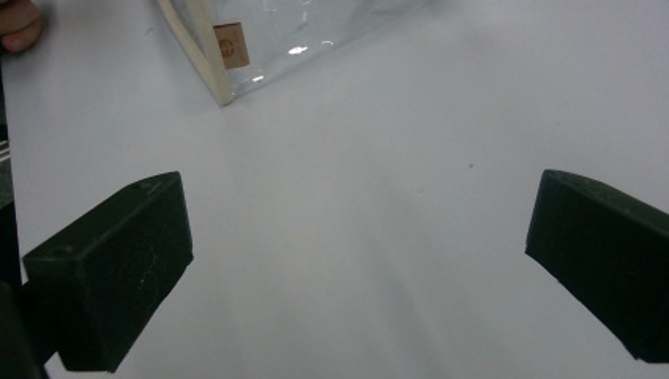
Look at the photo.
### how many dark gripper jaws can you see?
Two gripper jaws are visible.

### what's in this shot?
A white surface with part of a clear plastic item with beige trim and a brown tag at the top, dark gripper jaws at the sides, and a bit of someone's fingers at the top left.

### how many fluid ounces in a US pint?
A US pint is 16 US fluid ounces.

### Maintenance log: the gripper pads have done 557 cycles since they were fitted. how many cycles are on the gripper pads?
They've done 557 cycles since being fitted.

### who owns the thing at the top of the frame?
Can't tell who owns it from a photo.

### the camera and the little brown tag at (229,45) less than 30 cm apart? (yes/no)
yes

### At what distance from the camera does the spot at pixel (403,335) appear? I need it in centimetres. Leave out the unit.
18.0

